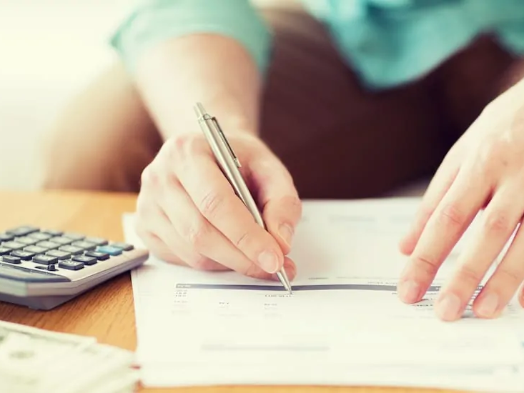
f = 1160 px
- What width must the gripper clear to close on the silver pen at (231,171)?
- 1.1 cm
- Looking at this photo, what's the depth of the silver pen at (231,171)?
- 68.6 cm
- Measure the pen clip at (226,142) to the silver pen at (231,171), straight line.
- 2.0 cm
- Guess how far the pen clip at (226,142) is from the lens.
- 69.6 cm
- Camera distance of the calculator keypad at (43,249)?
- 69.1 cm
